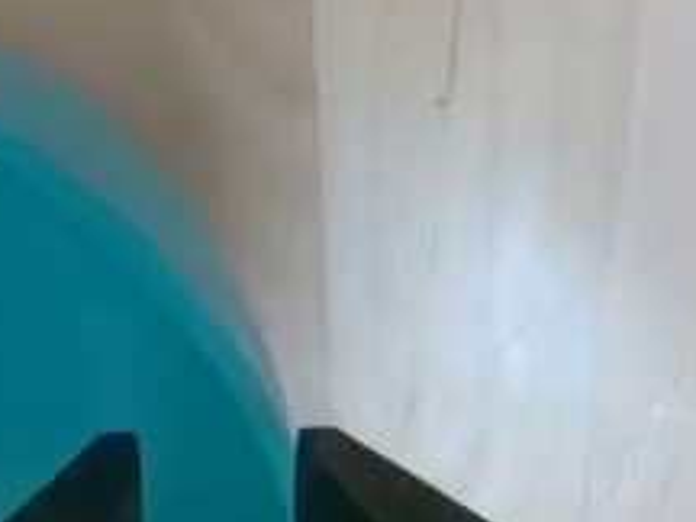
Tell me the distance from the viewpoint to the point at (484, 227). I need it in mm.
184 millimetres
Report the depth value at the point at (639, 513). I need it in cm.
21.1 centimetres
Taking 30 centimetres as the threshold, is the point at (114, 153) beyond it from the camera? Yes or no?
no
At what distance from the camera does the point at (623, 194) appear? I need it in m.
0.181 metres
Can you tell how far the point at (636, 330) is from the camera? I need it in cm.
19.3 centimetres
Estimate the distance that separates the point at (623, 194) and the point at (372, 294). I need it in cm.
4.3 centimetres
